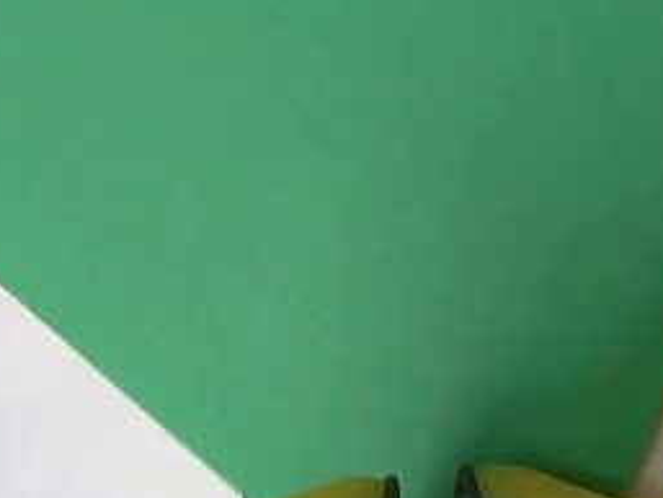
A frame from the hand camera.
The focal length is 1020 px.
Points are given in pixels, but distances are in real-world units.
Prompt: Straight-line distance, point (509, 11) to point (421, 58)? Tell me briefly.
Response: The distance of point (509, 11) from point (421, 58) is about 0.4 inches.

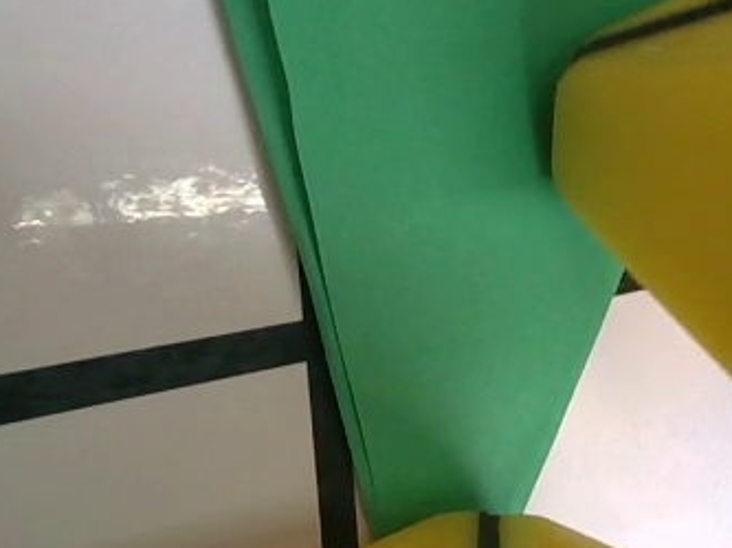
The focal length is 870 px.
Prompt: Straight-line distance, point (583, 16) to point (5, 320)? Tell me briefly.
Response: The distance of point (583, 16) from point (5, 320) is about 2.6 inches.

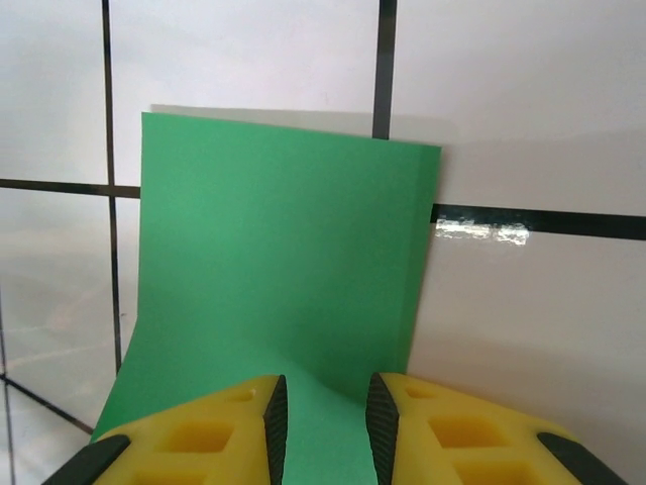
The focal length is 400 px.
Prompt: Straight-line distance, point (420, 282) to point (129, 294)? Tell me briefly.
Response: The distance of point (420, 282) from point (129, 294) is about 4.1 inches.

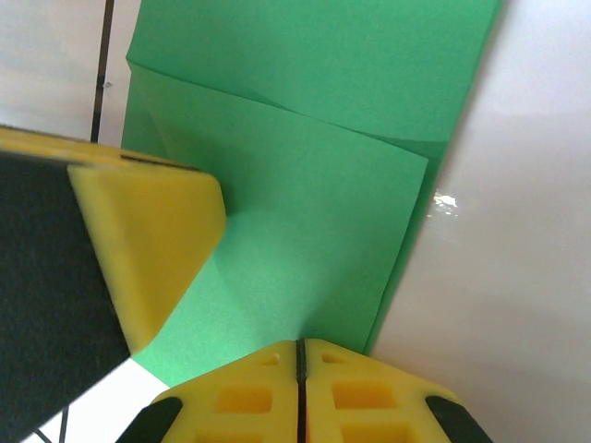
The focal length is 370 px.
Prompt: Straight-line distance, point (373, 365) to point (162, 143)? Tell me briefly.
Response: The distance of point (373, 365) from point (162, 143) is about 3.2 inches.

